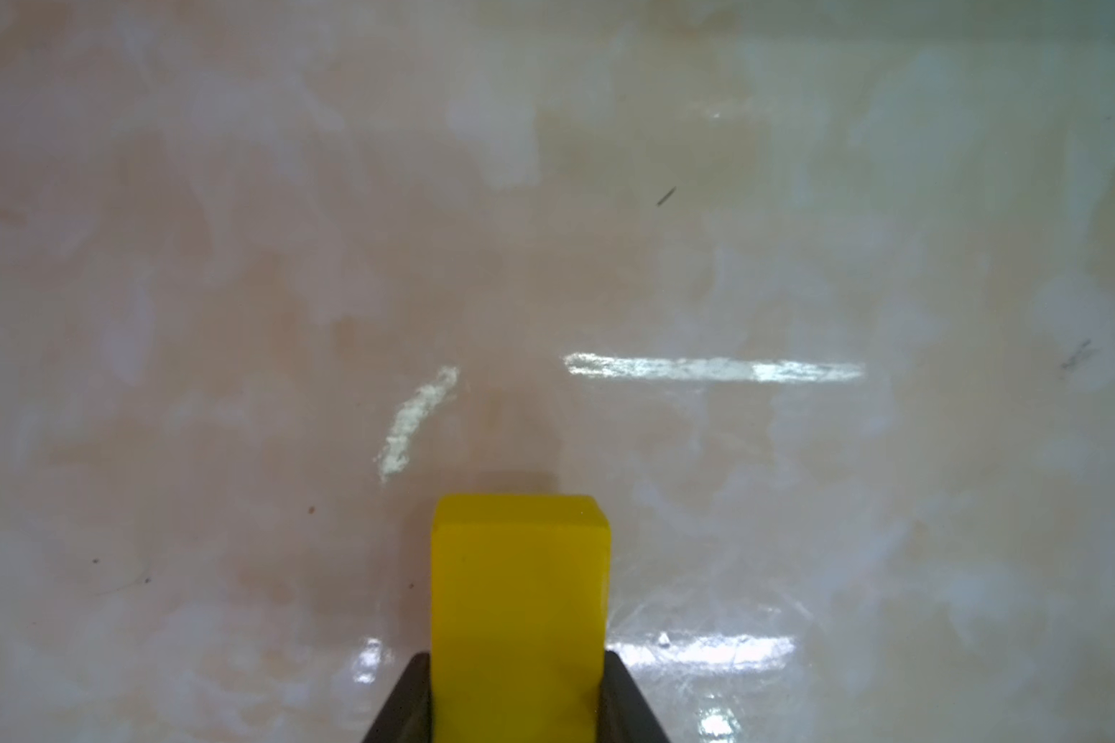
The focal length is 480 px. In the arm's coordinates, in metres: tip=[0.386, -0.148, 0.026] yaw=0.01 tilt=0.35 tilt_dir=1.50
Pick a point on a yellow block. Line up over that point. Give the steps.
Yellow block: at (522, 551)
Where the gripper would land: (517, 673)
Error right in the image: about 0.000 m
Error up in the image: about 0.029 m
Image right, in the arm's axes = (cos(yaw), sin(yaw)) = (cos(0.01), sin(0.01)) = (1.000, 0.010)
Image up, in the arm's axes = (-sin(yaw), cos(yaw)) = (-0.010, 1.000)
Move = error right * image right + error up * image up = 0.000 * (1.000, 0.010) + 0.029 * (-0.010, 1.000) = (0.000, 0.029) m
Target = tip + move = (0.386, -0.148) + (0.000, 0.029) = (0.386, -0.119) m
Length of the move = sqrt(0.000^2 + 0.029^2) = 0.029 m
Lined up before the move (within 0.02 m)? 0.029 >= 0.02, so no
